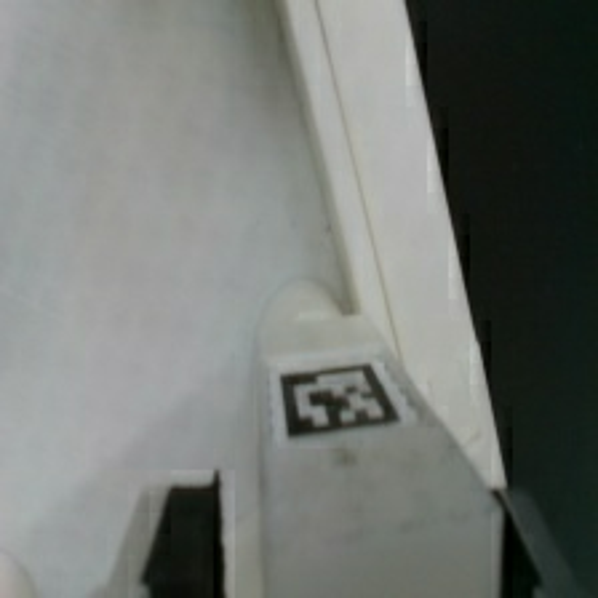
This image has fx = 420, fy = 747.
For this image, determine the depth of pixel (273, 46). No need to be exact.
That's 128 mm.

Depth to pixel (503, 353), please. No need to be exact.
It's roughly 151 mm from the lens.

what is distance of pixel (260, 166) to the camera
No need to be exact.
It's about 132 mm away.

How far does the camera sit from pixel (6, 535)? No need to be exact.
It's 136 mm away.

From where this photo was taken, how far away is pixel (156, 49)? No need to be exact.
The depth is 125 mm.

What's the camera depth reading for pixel (177, 281)? No need to be exact.
133 mm.

What's the camera's distance to pixel (172, 92)? No need to be exact.
Somewhere near 127 mm.

